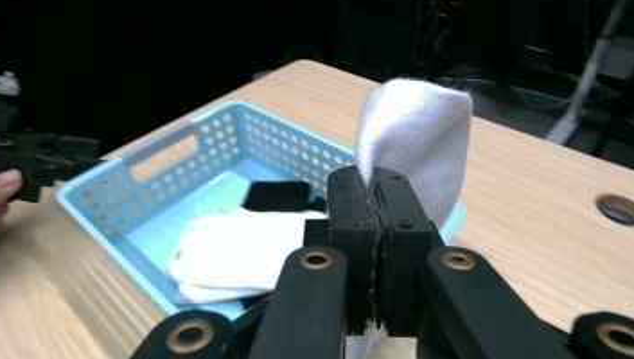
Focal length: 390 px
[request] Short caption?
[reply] Gripper holding a white sock
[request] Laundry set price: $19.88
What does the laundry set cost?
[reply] The laundry set costs $19.88.
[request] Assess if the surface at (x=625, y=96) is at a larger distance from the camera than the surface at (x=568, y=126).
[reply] no
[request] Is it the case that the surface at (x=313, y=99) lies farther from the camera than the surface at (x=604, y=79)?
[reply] no
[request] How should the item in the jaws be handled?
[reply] Grip the fabric firmly enough that it doesn't slip, and lift it without tugging hard.
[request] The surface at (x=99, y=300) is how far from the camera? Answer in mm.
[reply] Roughly 358 millimeters from the viewpoint.
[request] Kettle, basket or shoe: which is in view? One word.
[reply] Basket
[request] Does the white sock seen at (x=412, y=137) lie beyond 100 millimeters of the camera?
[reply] yes
